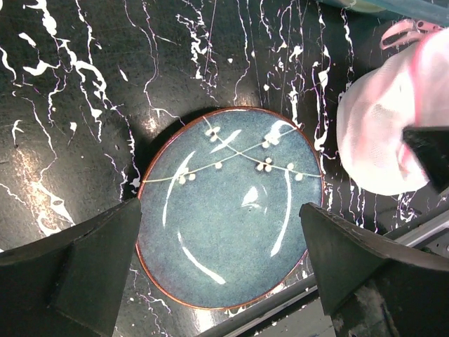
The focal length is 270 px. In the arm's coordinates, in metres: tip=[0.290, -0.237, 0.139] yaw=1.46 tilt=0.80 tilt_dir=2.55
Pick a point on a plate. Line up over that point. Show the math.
Plate: at (225, 189)
Where the gripper would land: (170, 172)
Gap right in the picture ≈ 0.060 m
Gap up in the picture ≈ -0.024 m
Picture right, in the arm's axes = (cos(yaw), sin(yaw)) = (cos(1.46), sin(1.46)) = (0.111, 0.994)
Picture up, in the arm's axes = (-sin(yaw), cos(yaw)) = (-0.994, 0.111)
Move = gap right × picture right + gap up × picture up = 0.060 × (0.111, 0.994) + (-0.024) × (-0.994, 0.111) = (0.031, 0.057) m
New position = tip + move = (0.290, -0.237) + (0.031, 0.057) = (0.321, -0.180) m
Distance to move = √(0.031² + 0.057²) = 0.065 m
Lined up already (within 0.02 m)? 0.065 ≥ 0.02, so no
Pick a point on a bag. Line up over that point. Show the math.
Bag: at (403, 94)
Where the gripper would land: (170, 172)
Gap right in the picture ≈ 0.216 m
Gap up in the picture ≈ 0.075 m
Picture right, in the arm's axes = (cos(yaw), sin(yaw)) = (cos(1.46), sin(1.46)) = (0.111, 0.994)
Picture up, in the arm's axes = (-sin(yaw), cos(yaw)) = (-0.994, 0.111)
Move = gap right × picture right + gap up × picture up = 0.216 × (0.111, 0.994) + 0.075 × (-0.994, 0.111) = (-0.051, 0.223) m
New position = tip + move = (0.290, -0.237) + (-0.051, 0.223) = (0.239, -0.014) m
Distance to move = √((-0.051)² + 0.223²) = 0.229 m
Lined up already (within 0.02 m)? 0.229 ≥ 0.02, so no
